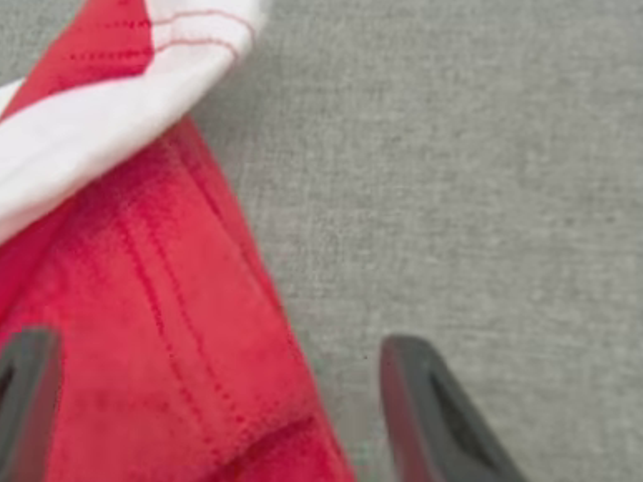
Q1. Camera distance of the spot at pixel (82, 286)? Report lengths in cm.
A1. 14.3

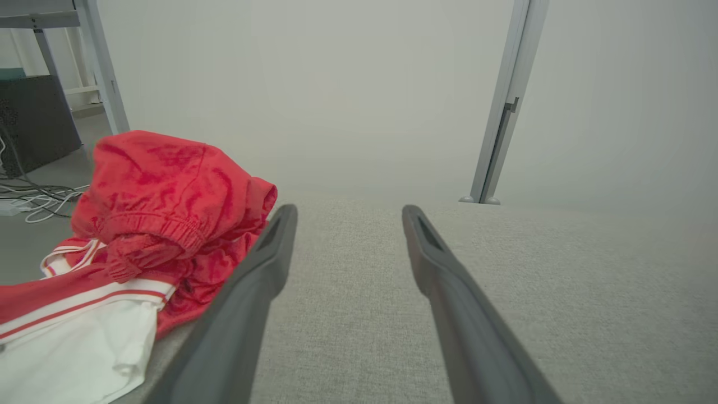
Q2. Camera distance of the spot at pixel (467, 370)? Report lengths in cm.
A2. 5.5

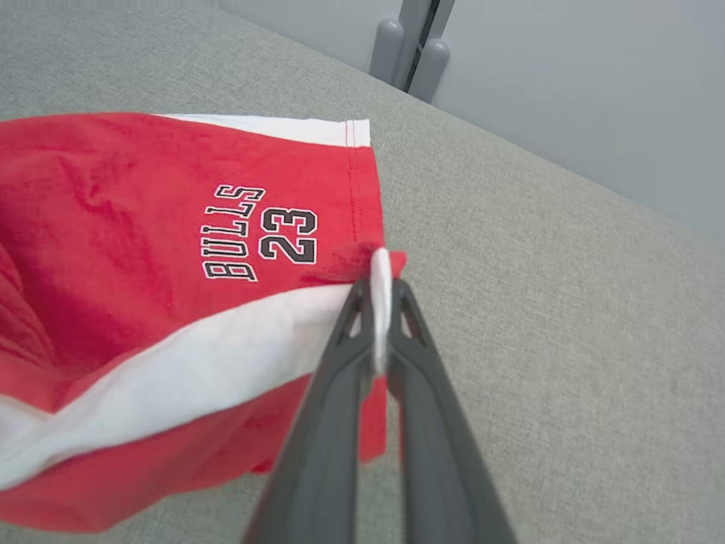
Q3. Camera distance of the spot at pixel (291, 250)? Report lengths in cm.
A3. 21.1

